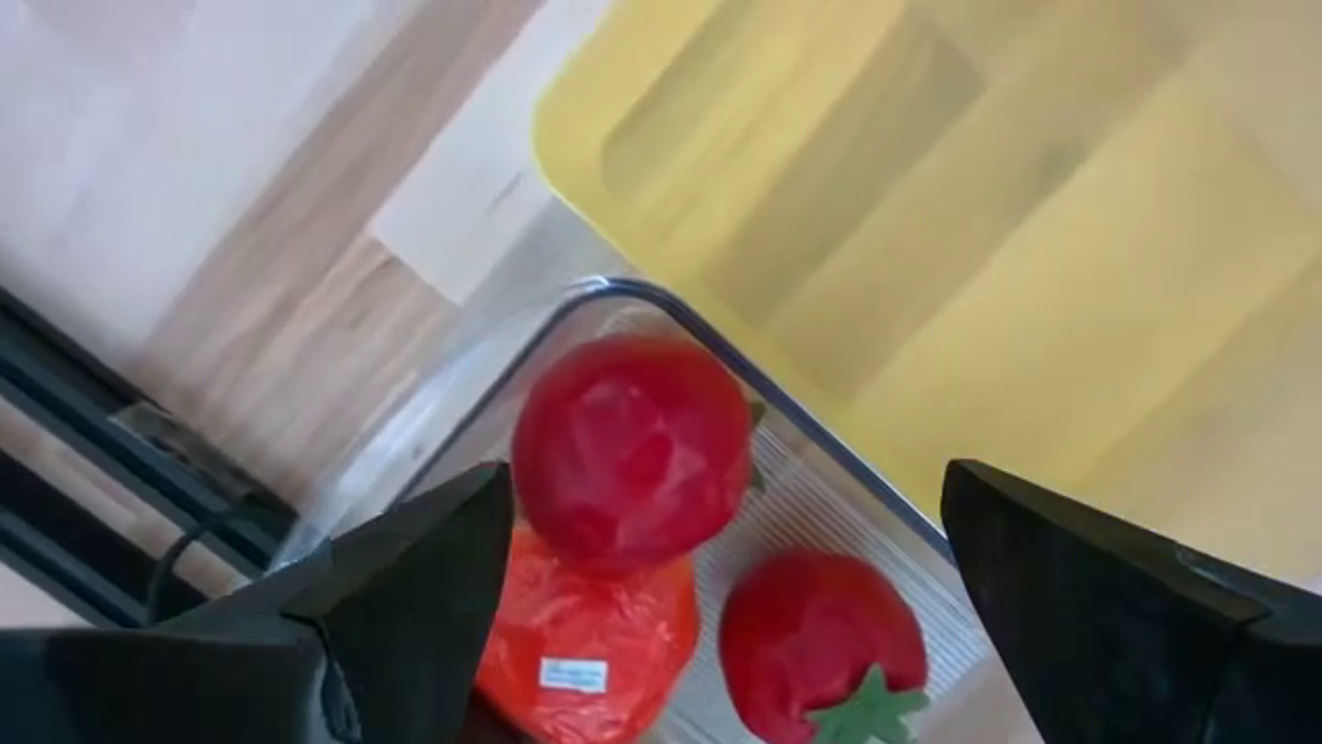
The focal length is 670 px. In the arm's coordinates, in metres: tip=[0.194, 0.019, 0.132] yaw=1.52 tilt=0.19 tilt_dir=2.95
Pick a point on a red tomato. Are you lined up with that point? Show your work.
Red tomato: at (631, 457)
Spot straight below the gripper: (702, 416)
Error right in the picture ~ -0.018 m
Error up in the picture ~ -0.010 m
Picture right, in the arm's axes = (cos(yaw), sin(yaw)) = (cos(1.52), sin(1.52)) = (0.051, 0.999)
Picture up, in the arm's axes = (-sin(yaw), cos(yaw)) = (-0.999, 0.051)
Move = error right * picture right + error up * picture up = -0.018 * (0.051, 0.999) + (-0.010) * (-0.999, 0.051) = (0.009, -0.018) m
Target = tip + move = (0.194, 0.019) + (0.009, -0.018) = (0.203, 0.001) m
Distance to move = sqrt(0.009**2 + (-0.018)**2) = 0.02012 m
Lined up (within 0.02 m)? 0.02012 >= 0.02, so no
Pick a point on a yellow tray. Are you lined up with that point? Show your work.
Yellow tray: at (971, 195)
Spot straight below the gripper: (702, 416)
Error right in the picture ~ 0.101 m
Error up in the picture ~ 0.062 m
Picture right, in the arm's axes = (cos(yaw), sin(yaw)) = (cos(1.52), sin(1.52)) = (0.051, 0.999)
Picture up, in the arm's axes = (-sin(yaw), cos(yaw)) = (-0.999, 0.051)
Move = error right * picture right + error up * picture up = 0.101 * (0.051, 0.999) + 0.062 * (-0.999, 0.051) = (-0.057, 0.104) m
Target = tip + move = (0.194, 0.019) + (-0.057, 0.104) = (0.137, 0.123) m
Distance to move = sqrt((-0.057)**2 + 0.104**2) = 0.119 m
Lined up (within 0.02 m)? 0.119 >= 0.02, so no
